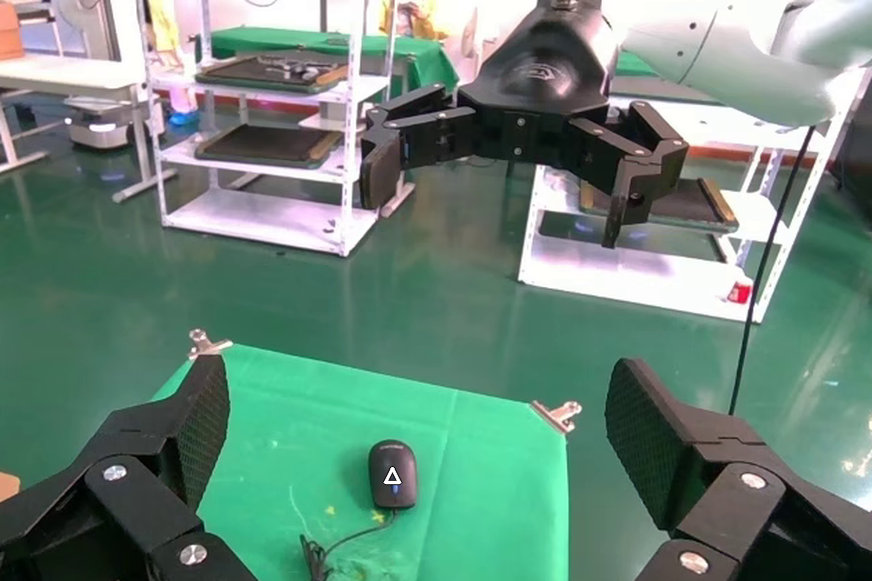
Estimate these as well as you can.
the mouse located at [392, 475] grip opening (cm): 6
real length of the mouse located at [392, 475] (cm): 9
